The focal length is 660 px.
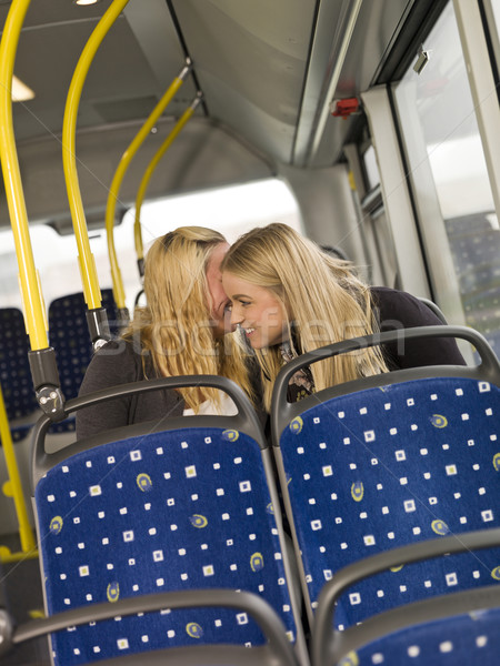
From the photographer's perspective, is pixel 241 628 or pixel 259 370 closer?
pixel 241 628

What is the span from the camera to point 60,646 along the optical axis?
1251 mm

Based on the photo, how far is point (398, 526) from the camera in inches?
51.4

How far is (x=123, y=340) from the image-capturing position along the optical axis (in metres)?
2.12

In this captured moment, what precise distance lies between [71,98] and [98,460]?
1.49 meters

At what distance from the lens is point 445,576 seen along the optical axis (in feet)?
4.24

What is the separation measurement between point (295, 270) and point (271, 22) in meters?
1.21

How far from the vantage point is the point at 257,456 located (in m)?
1.32

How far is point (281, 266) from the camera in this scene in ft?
6.90

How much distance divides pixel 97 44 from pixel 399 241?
6.22 feet

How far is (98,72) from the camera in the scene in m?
4.14

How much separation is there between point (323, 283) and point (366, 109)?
174 cm

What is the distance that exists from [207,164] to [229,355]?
3388mm

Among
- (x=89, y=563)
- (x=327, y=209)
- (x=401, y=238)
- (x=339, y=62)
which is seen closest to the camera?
(x=89, y=563)

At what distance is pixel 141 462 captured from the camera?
1304mm

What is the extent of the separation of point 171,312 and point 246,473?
102 centimetres

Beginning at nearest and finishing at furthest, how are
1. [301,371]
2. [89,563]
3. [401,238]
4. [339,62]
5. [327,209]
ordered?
[89,563] → [301,371] → [339,62] → [401,238] → [327,209]

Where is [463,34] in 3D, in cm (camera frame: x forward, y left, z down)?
(205, -67, -93)

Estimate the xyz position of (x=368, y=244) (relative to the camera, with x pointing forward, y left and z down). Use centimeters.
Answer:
(473, -85, -63)

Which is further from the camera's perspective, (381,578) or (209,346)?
(209,346)

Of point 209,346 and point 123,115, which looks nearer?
point 209,346

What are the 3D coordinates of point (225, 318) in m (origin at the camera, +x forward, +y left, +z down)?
(2.34, 0.09, -0.05)

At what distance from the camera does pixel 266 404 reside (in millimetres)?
2098
